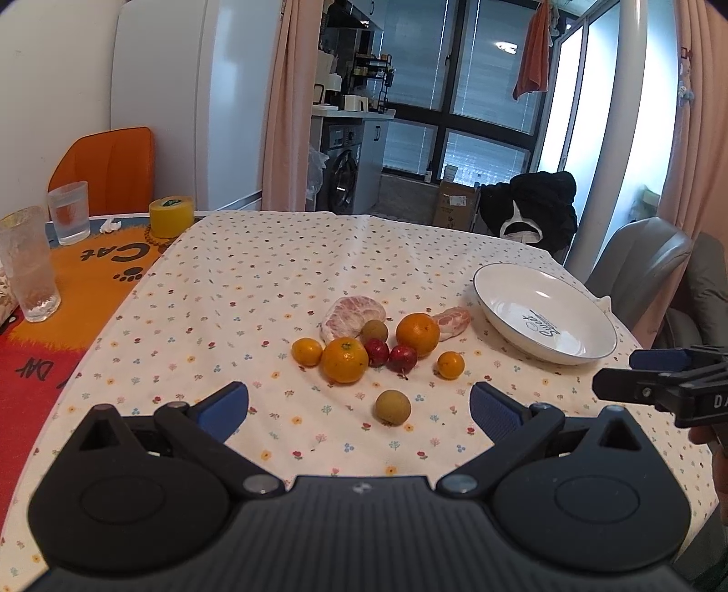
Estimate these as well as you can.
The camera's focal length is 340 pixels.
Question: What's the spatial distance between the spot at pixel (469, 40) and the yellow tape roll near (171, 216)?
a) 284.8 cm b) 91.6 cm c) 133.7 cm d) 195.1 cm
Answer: a

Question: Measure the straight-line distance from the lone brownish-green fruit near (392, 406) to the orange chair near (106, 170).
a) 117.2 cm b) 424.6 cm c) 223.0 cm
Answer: a

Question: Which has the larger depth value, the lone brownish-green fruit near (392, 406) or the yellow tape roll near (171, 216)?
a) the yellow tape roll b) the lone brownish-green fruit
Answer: a

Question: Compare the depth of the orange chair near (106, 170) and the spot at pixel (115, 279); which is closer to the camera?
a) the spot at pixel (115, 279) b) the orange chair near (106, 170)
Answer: a

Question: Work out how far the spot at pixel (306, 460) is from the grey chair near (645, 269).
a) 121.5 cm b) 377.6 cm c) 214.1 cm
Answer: a

